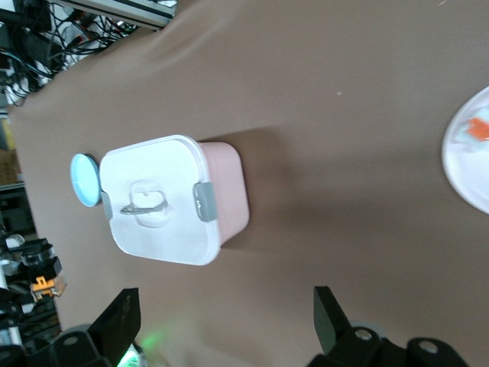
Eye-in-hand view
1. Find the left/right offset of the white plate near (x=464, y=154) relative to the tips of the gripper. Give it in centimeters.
right: 30.6 cm
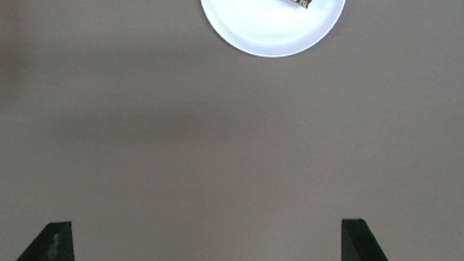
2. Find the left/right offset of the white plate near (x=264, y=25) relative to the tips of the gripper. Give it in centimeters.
right: 5.0 cm
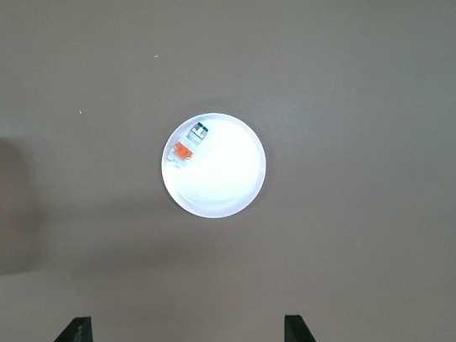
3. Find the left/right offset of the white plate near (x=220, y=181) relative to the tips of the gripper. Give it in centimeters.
right: 3.3 cm
